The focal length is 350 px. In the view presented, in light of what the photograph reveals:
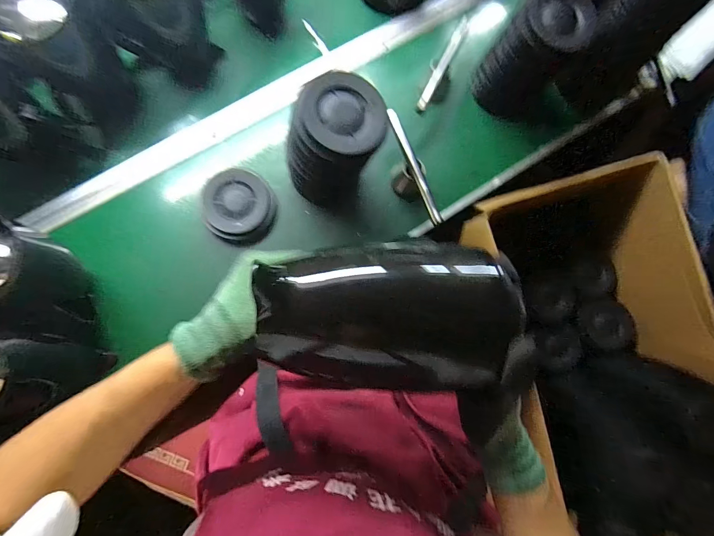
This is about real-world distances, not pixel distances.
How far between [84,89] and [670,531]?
50.46 inches

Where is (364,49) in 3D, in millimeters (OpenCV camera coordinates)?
(14, -420, 669)

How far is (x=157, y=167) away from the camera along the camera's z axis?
614 mm

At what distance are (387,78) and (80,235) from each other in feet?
1.988

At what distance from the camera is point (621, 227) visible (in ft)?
2.589

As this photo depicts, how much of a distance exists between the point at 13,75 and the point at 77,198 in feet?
0.587

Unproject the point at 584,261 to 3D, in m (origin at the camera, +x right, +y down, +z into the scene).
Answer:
(0.536, -0.016, 0.817)

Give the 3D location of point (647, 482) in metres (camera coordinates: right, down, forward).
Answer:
(0.579, 0.427, 0.692)

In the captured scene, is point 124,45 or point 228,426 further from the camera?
point 124,45

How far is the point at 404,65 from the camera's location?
682 mm

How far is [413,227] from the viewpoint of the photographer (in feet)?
2.104

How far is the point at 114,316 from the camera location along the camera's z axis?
55.8 cm

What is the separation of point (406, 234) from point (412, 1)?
1.525ft

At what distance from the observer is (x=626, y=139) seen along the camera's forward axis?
1.098 metres

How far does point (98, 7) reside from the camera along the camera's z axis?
50.0 cm

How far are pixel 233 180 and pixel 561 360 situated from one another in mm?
839

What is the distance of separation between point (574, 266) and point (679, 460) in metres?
0.418

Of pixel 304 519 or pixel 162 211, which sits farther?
pixel 162 211

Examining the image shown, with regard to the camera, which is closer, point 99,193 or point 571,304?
point 99,193

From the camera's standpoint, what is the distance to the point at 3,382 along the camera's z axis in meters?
0.413

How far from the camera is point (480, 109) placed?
26.59 inches

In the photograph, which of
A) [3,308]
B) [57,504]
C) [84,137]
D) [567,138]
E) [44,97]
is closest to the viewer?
[57,504]

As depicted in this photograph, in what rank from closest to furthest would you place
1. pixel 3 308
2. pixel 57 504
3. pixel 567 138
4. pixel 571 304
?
pixel 57 504
pixel 3 308
pixel 567 138
pixel 571 304
